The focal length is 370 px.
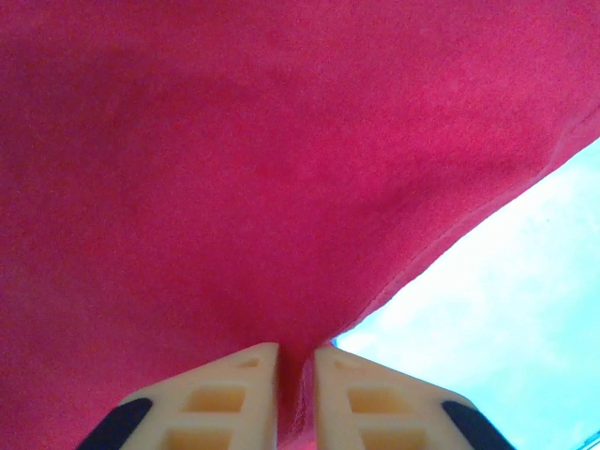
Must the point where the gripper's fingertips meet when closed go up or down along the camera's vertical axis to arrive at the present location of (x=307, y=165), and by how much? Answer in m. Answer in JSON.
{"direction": "up", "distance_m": 0.054}

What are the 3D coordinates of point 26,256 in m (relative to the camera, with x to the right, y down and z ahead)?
(-0.090, 0.009, 0.123)

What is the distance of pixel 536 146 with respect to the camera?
0.108m

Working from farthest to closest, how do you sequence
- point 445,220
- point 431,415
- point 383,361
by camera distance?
point 383,361, point 445,220, point 431,415

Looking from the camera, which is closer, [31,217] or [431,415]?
[431,415]

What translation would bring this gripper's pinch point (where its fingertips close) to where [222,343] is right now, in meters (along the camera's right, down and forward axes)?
(-0.024, 0.003, 0.024)

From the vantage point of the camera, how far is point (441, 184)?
0.109 metres

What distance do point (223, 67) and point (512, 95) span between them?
8.9 centimetres

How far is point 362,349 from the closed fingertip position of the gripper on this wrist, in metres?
0.045

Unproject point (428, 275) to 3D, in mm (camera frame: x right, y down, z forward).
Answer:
(46, 16, 126)

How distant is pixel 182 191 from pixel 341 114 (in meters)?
0.056

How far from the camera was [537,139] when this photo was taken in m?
0.109

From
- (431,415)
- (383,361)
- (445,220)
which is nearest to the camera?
(431,415)

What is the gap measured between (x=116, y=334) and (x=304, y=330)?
0.209 ft

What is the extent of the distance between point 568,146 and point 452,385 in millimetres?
89

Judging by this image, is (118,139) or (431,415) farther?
(118,139)

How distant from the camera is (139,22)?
0.116m

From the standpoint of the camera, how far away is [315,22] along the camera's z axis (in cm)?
11.3

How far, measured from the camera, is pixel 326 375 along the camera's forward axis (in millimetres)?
74

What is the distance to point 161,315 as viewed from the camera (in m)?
0.121

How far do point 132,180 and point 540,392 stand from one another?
159 millimetres

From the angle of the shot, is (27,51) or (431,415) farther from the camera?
(27,51)

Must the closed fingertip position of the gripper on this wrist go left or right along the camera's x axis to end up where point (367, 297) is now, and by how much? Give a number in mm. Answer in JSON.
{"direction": "right", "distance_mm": 21}

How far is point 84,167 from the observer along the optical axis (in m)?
0.121

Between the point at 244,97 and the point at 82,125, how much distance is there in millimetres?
54

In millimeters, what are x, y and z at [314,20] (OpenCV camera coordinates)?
(6, -64, 113)

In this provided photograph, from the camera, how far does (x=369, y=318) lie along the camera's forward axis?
12.9cm
